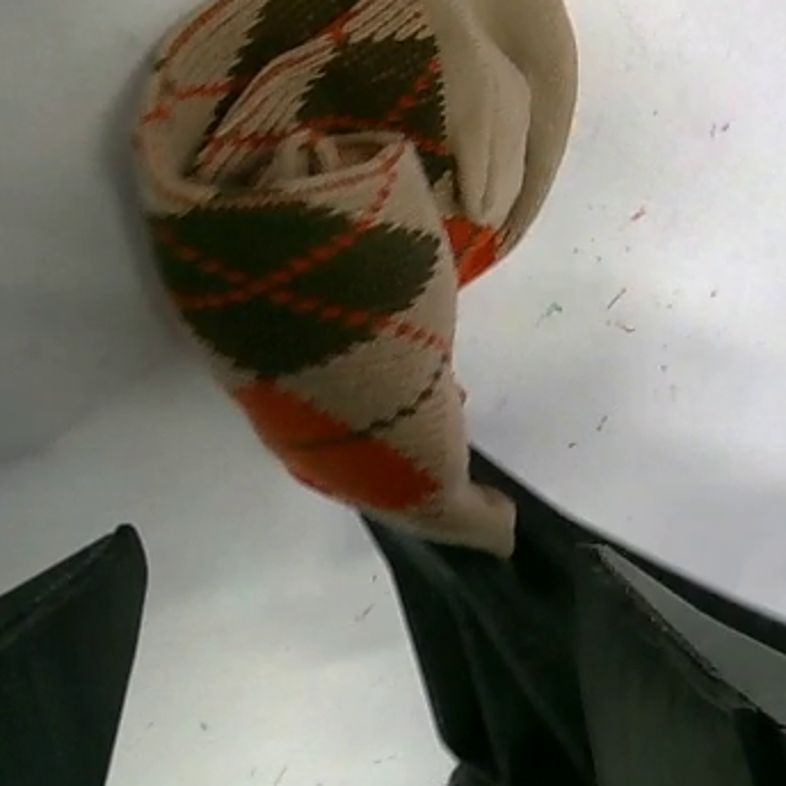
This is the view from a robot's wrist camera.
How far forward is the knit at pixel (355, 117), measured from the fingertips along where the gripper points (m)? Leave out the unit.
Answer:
0.060
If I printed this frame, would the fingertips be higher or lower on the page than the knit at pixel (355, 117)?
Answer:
lower
